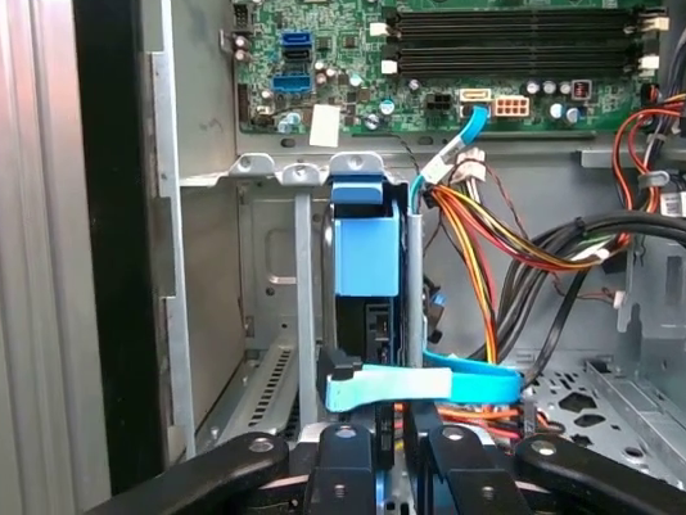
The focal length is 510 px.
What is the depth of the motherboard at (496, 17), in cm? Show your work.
Real size ≈ 23.5 cm
Edge pixels: (234, 17), (657, 17)
Size in the image = 657 - 234 = 423 px
Depth = focal length · real size / size in the image = 510 · 23.5 / 423 = 28.3 cm
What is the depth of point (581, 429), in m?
0.256
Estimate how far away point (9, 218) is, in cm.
34.4
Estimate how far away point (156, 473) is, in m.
0.165
